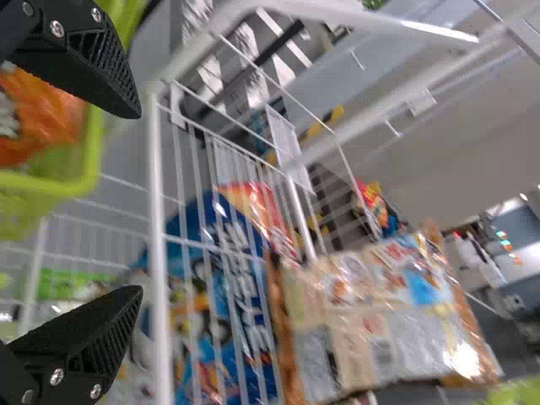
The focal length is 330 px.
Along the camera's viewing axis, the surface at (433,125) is 5.1 feet out.
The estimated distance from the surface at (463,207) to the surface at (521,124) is 1.9 feet.
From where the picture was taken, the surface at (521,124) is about 4.6 feet away.
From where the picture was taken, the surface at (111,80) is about 0.4 feet away.
